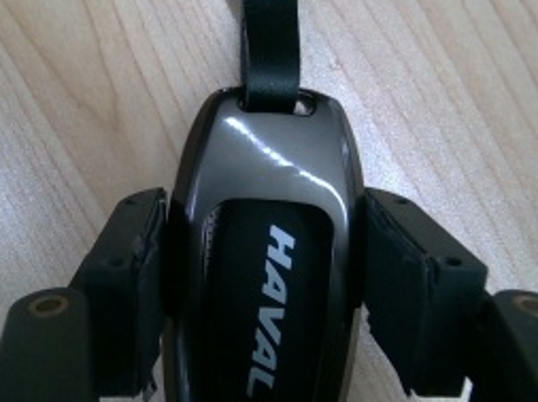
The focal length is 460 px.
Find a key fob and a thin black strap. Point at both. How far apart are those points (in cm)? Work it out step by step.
Key fob: pixel (269, 190), depth: about 7.8 cm
Thin black strap: pixel (271, 56), depth: about 8.1 cm
Offset in the image plane: about 2.4 cm
Depth offset = 8.1 - 7.8 = 0.3 cm
Distance = sqrt(offset in the image plane^2 + depth offset^2) = sqrt(2.4^2 + 0.3^2) = 2.4 cm
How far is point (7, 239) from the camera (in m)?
0.111
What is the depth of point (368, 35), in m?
0.110
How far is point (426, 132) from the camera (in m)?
0.109
